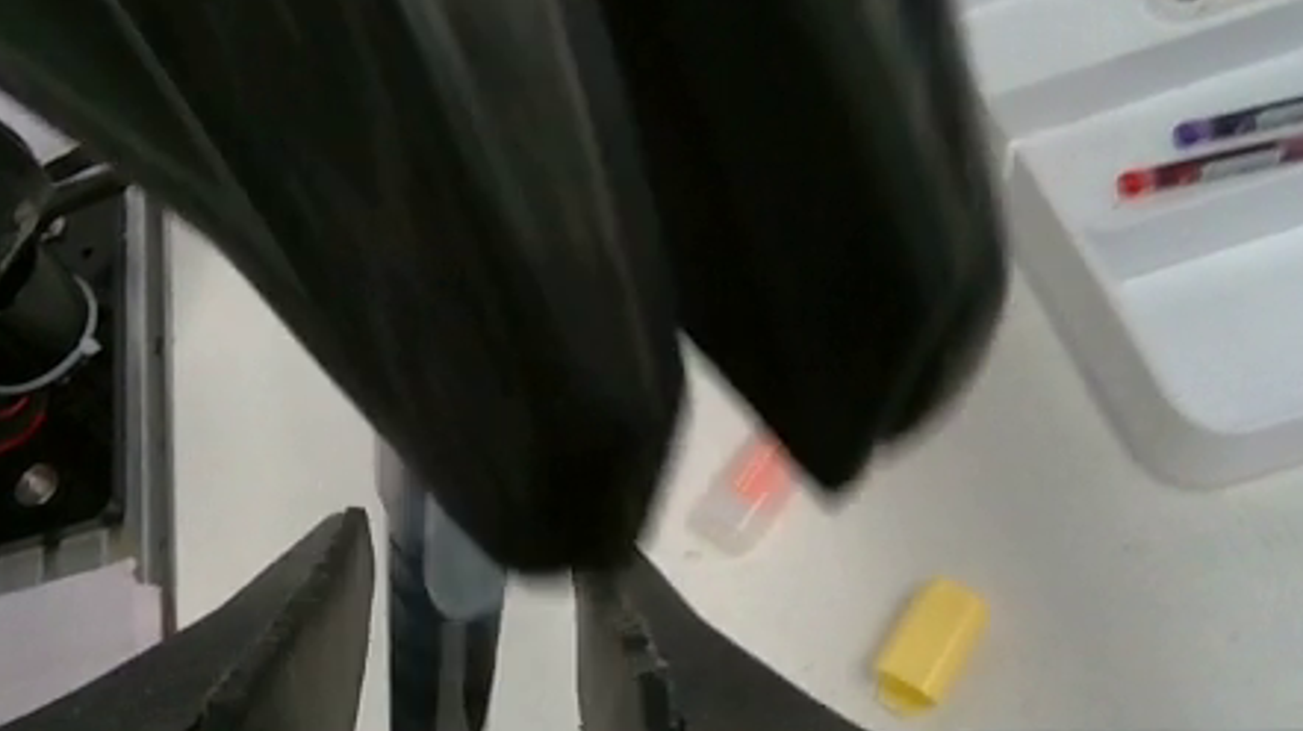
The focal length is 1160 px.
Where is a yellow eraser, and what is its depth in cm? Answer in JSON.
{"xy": [921, 661], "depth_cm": 37.3}
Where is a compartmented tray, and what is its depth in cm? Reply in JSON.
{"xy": [1263, 322], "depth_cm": 41.9}
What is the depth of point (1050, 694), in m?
0.375
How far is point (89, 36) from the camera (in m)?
0.069
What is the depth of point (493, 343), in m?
0.043
